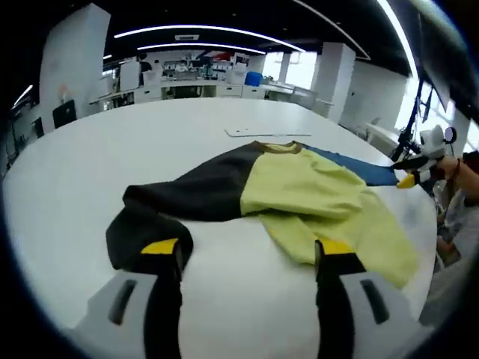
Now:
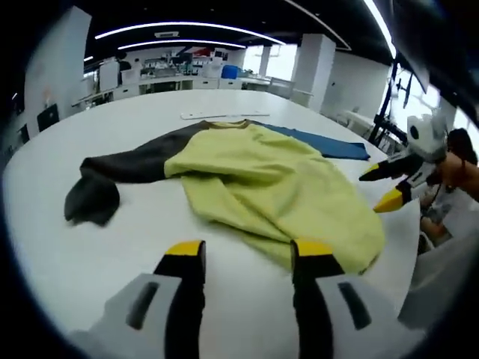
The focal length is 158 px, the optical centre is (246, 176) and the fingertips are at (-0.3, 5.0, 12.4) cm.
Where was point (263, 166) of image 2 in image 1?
[334, 204]
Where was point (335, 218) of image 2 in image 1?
[387, 248]
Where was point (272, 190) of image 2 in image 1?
[343, 227]
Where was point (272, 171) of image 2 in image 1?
[342, 210]
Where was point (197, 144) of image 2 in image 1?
[261, 173]
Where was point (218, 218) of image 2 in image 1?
[309, 260]
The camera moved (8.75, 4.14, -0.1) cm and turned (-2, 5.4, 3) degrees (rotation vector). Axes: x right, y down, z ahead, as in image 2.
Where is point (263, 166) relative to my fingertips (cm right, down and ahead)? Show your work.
Match in image 1: (334, 204)
Lens distortion: too large to triangulate
Depth by eye ~ 21.4 cm
Right of the camera = (x - centre x) * depth / focal length = (263 - 246) * 21.4 / 158 = 2.3 cm
Down from the camera = (y - centre y) * depth / focal length = (166 - 176) * 21.4 / 158 = -1.4 cm
Offset = (right, down, depth) - fingertips = (2.3, -1.4, 21.4) - (-0.3, 5.0, 12.4) = (2.6, -6.4, 9.0) cm
Would the fingertips close on that exact spot? no
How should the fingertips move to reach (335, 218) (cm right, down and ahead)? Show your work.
Match in image 1: (387, 248)
Lens distortion: too large to triangulate
Depth by eye ~ 17.1 cm
Right of the camera ~ 11.3 cm
Down from the camera ~ 5.3 cm
Offset = (right, down, depth) - fingertips = (11.3, 5.3, 17.1) - (-0.3, 5.0, 12.4) = (11.6, 0.3, 4.7) cm
Would the fingertips close on that exact spot? no
